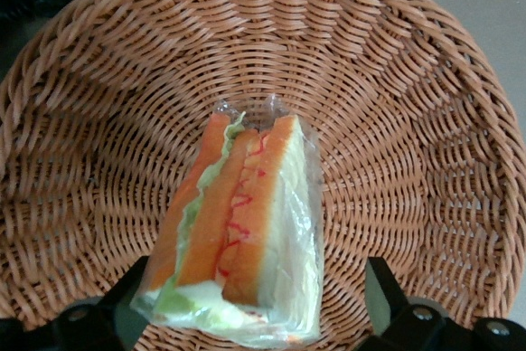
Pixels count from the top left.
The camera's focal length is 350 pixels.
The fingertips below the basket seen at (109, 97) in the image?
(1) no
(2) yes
(2)
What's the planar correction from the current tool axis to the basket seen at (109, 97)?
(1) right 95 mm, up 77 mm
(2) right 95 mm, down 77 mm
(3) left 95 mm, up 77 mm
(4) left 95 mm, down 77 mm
(3)
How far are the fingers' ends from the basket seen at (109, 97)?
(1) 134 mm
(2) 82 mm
(1)
